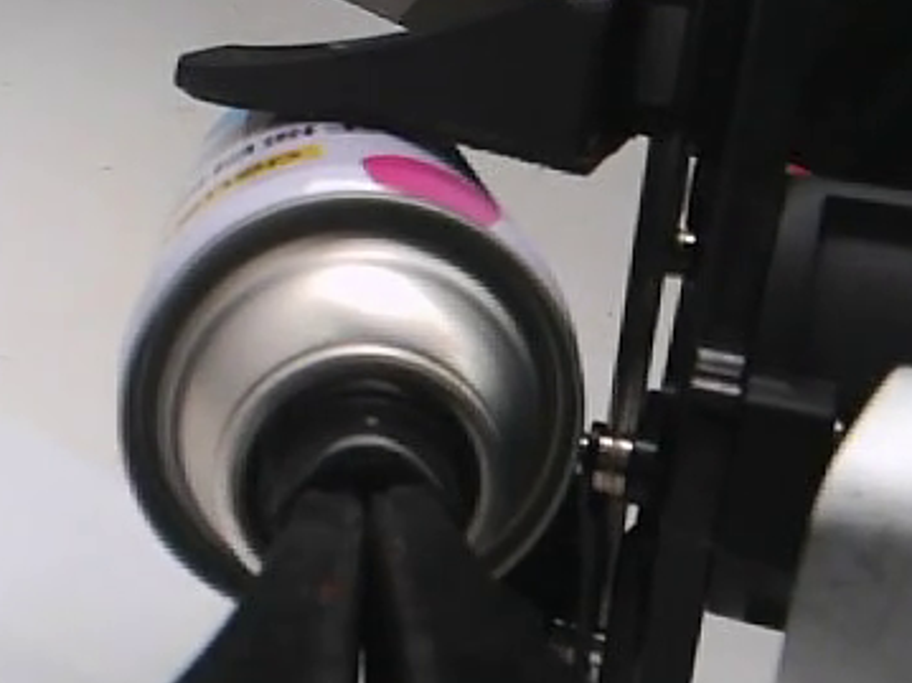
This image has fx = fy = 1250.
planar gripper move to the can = left by 0.2 centimeters, up by 1.9 centimeters
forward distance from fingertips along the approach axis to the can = 3.3 centimeters
